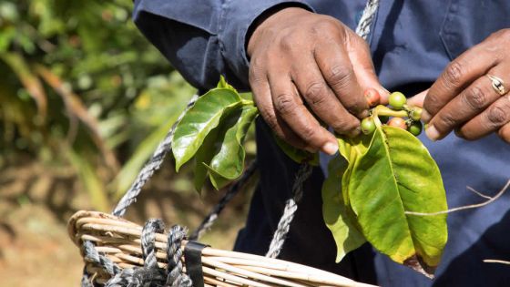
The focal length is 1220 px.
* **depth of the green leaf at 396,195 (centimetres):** 116.0
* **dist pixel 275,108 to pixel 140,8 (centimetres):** 29.6
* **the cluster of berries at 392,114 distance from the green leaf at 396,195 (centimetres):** 7.7
